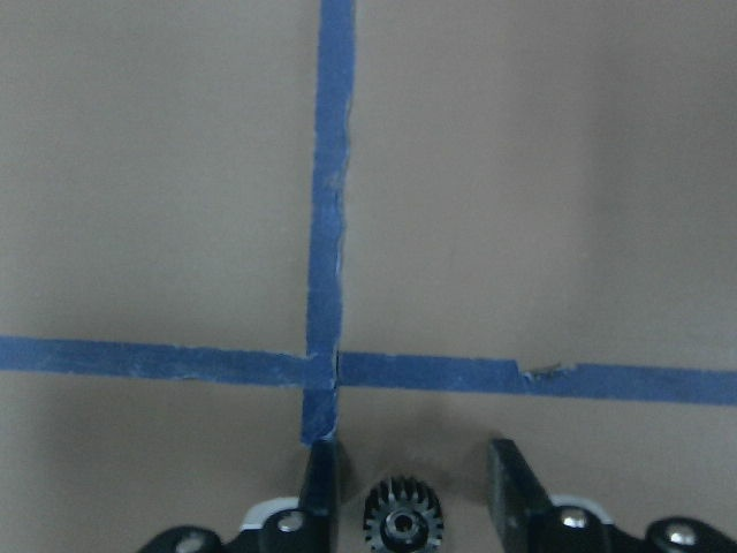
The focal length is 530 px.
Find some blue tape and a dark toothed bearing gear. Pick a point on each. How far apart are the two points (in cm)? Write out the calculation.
Blue tape: at (21, 354), depth ≈ 15.2 cm
Dark toothed bearing gear: at (403, 517), depth ≈ 14.8 cm
Difference across the image ≈ 11.8 cm
Depth difference = 15.2 − 14.8 = 0.4 cm
Distance = √(difference across the image² + depth difference²) = √(11.8² + 0.4²) = 11.8 cm
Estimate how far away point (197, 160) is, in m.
0.15
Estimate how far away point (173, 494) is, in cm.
15.5
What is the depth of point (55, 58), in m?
0.15
